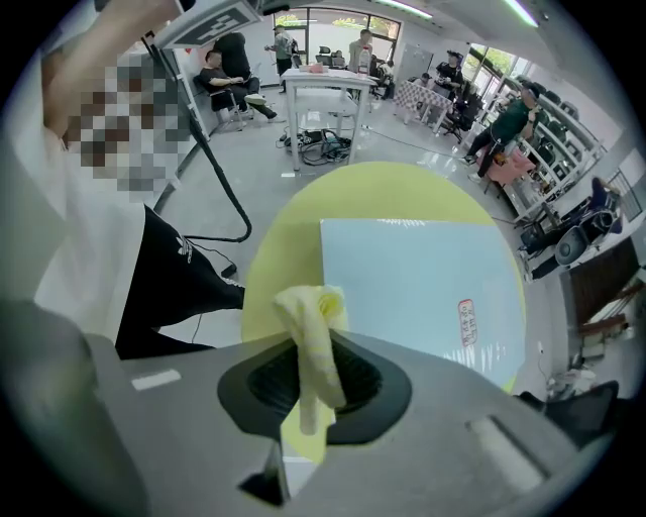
The camera is separated from the table seen at 294,227 by 8.6 inches.
The z-distance from the camera to the surface at 330,240 is 6.0 inches.
The distance from the camera to the surface at 204,194 comes out to 47.2 inches.
In this image, the depth of the surface at 439,223 is roughly 6.6 inches.
Measured from the camera, the surface at 235,221 is 42.8 inches away.
Measured from the camera, the surface at 325,208 is 9.2 inches away.
The range from the camera to the surface at 426,162 is 62.4 inches.
